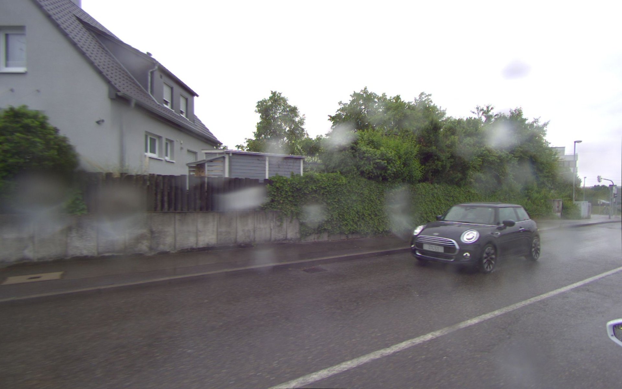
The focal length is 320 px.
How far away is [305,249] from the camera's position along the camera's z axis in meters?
9.28

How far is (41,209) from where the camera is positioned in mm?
6079

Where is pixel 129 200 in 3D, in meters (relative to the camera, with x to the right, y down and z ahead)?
(-4.02, 0.07, 6.95)

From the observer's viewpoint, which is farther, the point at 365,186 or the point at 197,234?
the point at 365,186

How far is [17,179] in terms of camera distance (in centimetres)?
591

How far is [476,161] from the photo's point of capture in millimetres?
15422

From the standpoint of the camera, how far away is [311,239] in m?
9.38

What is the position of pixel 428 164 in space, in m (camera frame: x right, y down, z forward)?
(4.59, -1.23, 12.73)

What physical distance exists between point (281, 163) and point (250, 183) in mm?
1166

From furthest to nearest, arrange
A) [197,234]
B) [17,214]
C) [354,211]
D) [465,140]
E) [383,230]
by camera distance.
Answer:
1. [465,140]
2. [383,230]
3. [354,211]
4. [197,234]
5. [17,214]

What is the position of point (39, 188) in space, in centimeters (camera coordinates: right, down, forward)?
(-523, -15, 609)

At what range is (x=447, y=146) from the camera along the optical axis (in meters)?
13.6

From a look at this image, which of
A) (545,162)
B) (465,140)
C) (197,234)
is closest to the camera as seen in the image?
(197,234)

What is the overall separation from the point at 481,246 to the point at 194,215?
6555 millimetres

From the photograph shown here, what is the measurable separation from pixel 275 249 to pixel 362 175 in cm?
387

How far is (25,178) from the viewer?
5993 millimetres

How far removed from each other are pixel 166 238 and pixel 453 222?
6574 mm

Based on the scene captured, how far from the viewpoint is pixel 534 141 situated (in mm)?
27427

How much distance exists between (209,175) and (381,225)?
6.05 m

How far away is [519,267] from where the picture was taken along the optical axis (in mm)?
6989

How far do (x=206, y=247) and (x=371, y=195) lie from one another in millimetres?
5555

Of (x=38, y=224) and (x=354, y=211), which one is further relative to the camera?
(x=354, y=211)

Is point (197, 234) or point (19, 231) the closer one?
point (19, 231)
